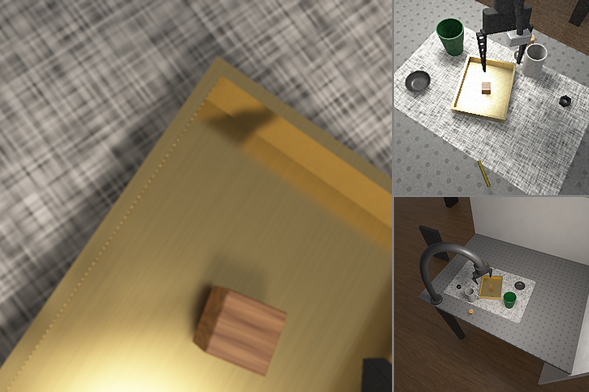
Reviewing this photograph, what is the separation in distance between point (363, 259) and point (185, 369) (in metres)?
0.111

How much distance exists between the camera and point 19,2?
24.8 centimetres

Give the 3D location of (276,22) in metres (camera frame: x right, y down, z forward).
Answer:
(0.046, -0.098, 0.276)

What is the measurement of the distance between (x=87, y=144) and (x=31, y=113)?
0.106 feet

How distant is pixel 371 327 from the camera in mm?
260

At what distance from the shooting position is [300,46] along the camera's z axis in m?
0.277

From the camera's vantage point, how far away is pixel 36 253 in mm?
234

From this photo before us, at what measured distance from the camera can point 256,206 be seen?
0.840 feet

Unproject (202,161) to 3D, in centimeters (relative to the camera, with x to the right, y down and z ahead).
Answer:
(0.4, -1.8, 25.3)

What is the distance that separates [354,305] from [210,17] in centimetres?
17.4

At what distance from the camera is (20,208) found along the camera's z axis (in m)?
0.235

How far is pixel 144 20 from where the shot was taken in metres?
0.260

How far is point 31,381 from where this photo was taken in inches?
8.78

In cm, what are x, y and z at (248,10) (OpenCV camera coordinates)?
(3.0, -10.5, 27.3)

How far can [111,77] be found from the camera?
253mm
